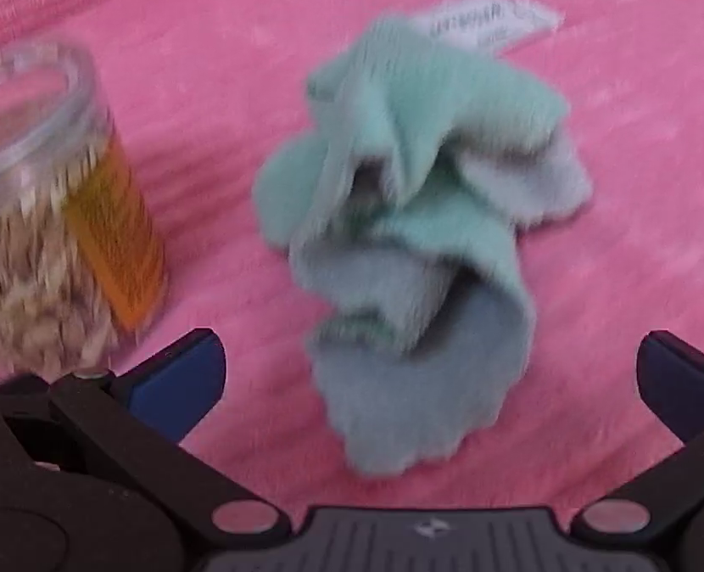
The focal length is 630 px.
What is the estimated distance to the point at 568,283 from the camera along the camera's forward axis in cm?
20.2

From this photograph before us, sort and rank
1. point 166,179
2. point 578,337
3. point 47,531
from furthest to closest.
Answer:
1. point 166,179
2. point 578,337
3. point 47,531

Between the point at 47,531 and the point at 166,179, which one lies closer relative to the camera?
the point at 47,531

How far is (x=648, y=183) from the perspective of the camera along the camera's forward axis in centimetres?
22.8

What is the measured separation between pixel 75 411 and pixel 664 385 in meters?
0.102

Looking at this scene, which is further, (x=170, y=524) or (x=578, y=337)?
(x=578, y=337)

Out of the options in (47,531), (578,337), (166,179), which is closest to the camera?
(47,531)

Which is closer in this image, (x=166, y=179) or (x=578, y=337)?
(x=578, y=337)

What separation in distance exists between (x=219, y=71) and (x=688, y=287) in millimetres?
265

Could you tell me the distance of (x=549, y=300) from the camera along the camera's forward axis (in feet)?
0.652

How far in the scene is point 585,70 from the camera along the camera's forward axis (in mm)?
288

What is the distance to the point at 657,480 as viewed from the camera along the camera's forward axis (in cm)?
6.4

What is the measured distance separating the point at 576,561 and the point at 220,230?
0.680 ft

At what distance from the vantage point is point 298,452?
7.07 inches

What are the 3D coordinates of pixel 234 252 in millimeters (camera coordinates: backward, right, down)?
(-234, -44, -12)

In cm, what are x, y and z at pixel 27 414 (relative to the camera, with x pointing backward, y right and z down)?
(-8.6, -4.9, 2.0)

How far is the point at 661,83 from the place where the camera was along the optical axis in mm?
273

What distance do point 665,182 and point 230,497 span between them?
0.219 meters

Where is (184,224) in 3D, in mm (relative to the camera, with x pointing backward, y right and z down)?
(-248, -67, -23)

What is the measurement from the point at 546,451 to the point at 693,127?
17.1 centimetres

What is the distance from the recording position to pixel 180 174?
0.890 feet

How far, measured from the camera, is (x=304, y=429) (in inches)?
7.26

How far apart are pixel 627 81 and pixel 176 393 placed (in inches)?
10.28
